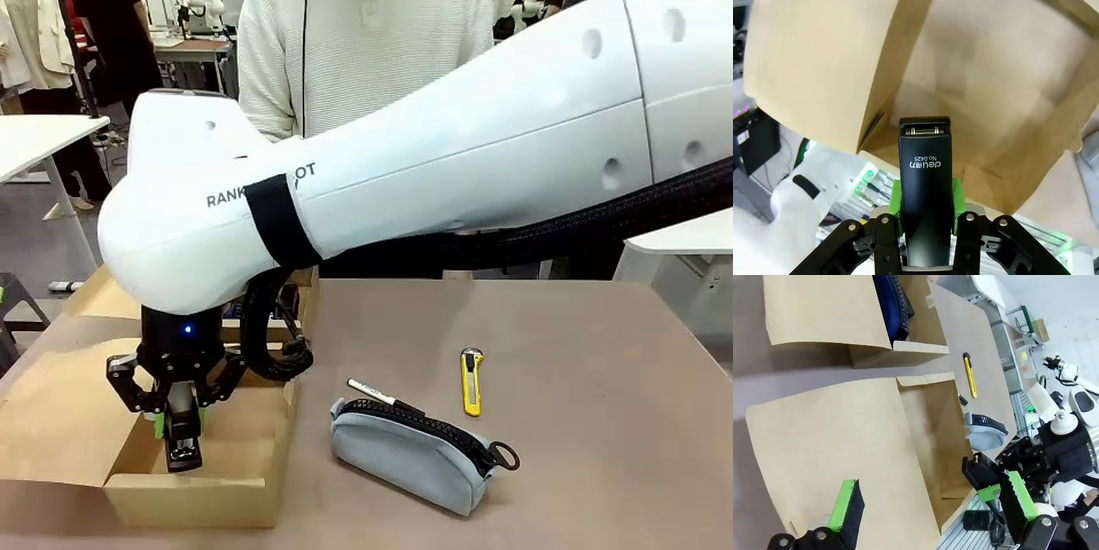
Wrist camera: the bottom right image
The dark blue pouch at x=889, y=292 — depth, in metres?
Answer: 0.370 m
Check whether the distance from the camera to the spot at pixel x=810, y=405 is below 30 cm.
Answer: yep
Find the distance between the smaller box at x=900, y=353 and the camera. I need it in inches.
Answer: 14.7 in
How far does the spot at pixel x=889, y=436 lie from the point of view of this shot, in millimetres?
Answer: 300 mm
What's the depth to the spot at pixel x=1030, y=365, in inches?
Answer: 74.1 in
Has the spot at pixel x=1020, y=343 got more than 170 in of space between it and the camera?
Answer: nope
